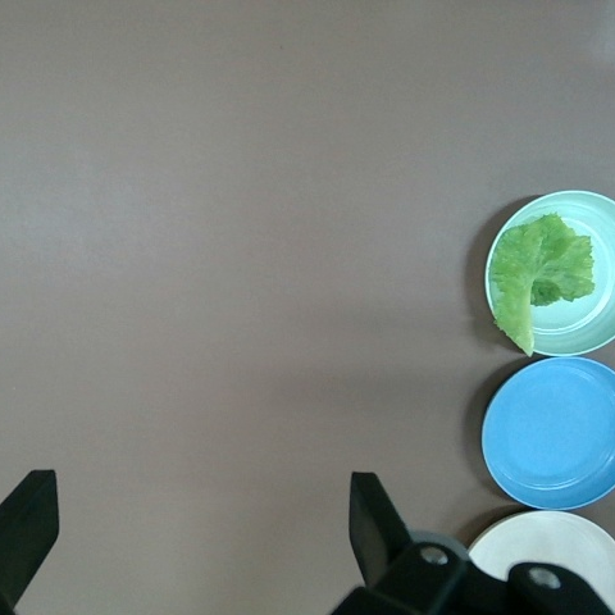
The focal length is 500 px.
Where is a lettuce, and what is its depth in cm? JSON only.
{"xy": [542, 263], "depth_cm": 58.9}
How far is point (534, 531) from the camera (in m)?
0.64
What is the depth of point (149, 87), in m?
0.59
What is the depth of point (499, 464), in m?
0.62
